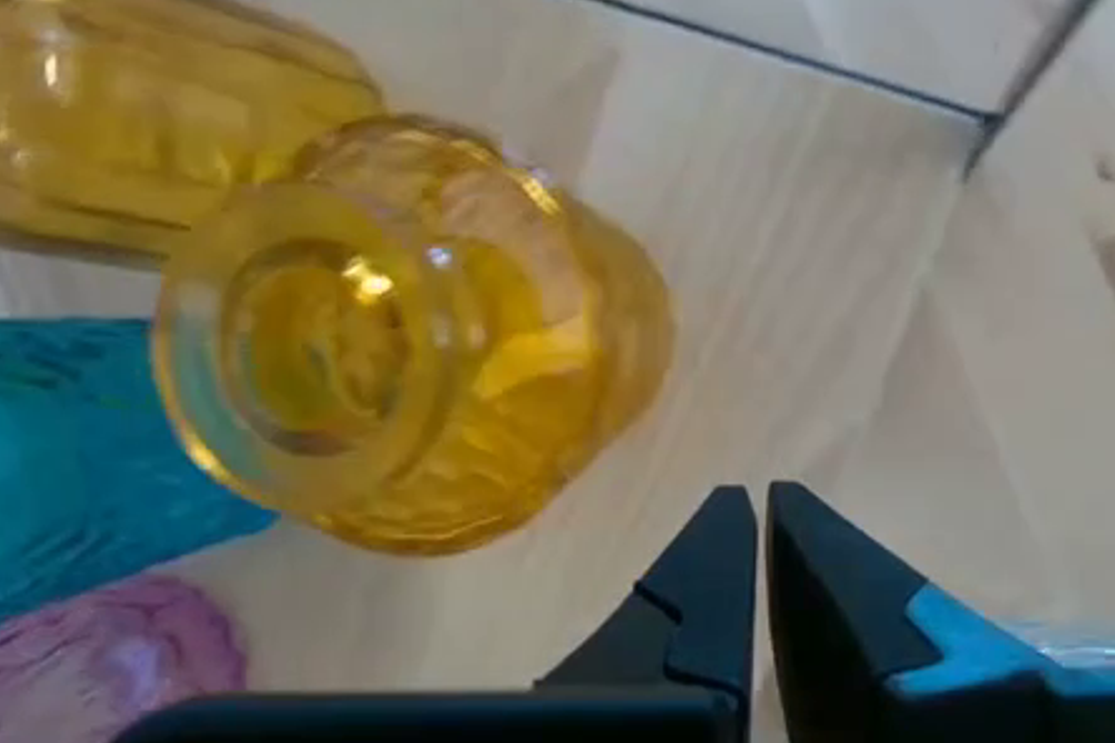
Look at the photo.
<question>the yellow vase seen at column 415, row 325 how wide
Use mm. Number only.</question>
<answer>67</answer>
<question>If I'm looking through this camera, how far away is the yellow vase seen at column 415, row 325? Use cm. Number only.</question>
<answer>11.0</answer>
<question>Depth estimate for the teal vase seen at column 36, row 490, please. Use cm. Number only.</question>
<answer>15.1</answer>
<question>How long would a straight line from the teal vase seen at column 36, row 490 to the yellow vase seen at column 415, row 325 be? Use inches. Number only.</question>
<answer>3.9</answer>
